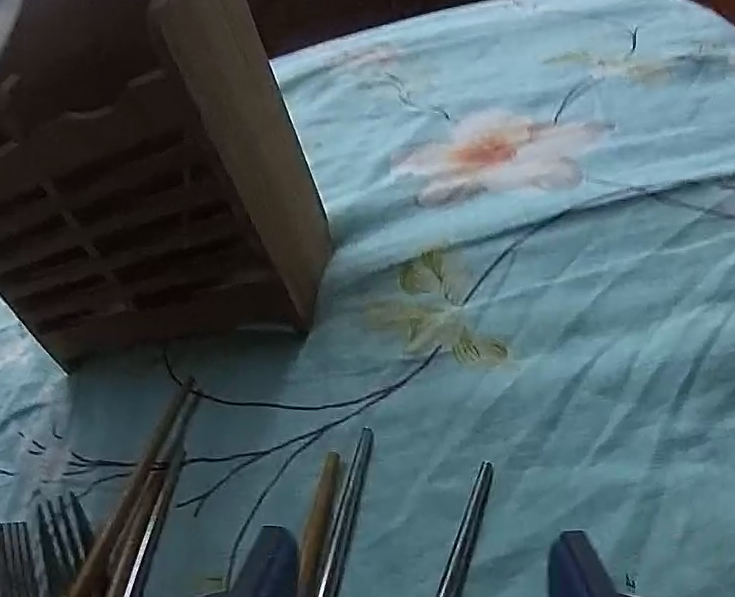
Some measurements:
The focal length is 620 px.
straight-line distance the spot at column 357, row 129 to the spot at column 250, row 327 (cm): 17
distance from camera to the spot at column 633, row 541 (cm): 14
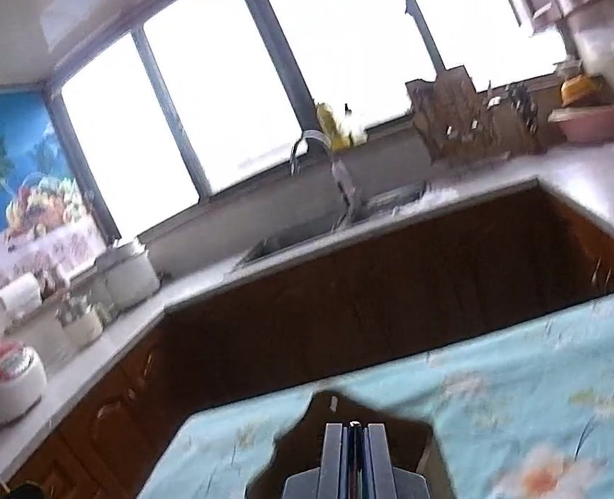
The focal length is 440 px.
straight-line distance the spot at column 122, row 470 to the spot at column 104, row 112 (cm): 192
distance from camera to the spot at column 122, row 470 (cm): 116
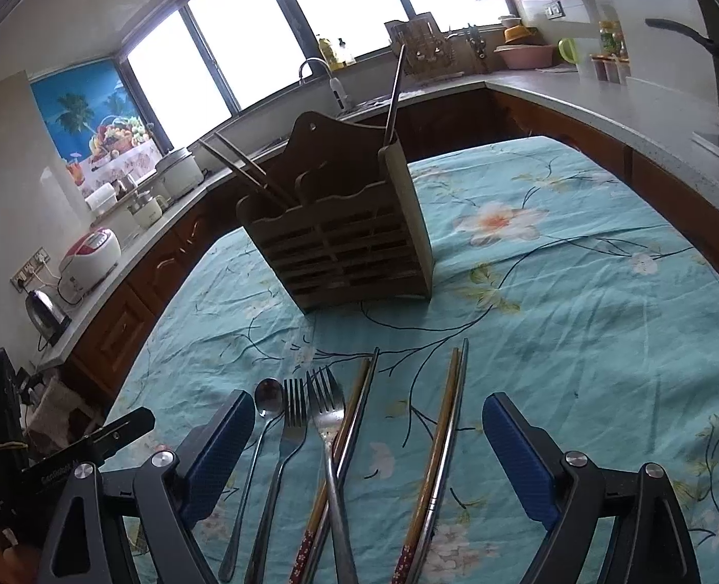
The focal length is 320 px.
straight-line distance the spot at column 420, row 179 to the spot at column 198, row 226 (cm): 125
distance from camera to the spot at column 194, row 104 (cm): 176
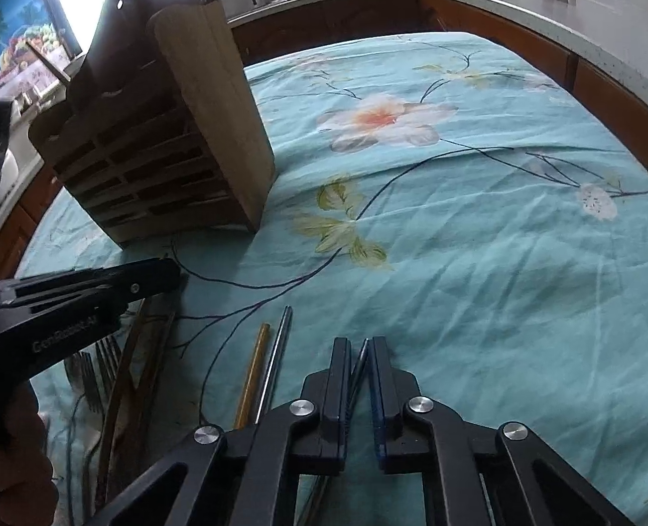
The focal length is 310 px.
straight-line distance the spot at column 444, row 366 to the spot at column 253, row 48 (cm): 130
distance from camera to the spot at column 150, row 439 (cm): 12
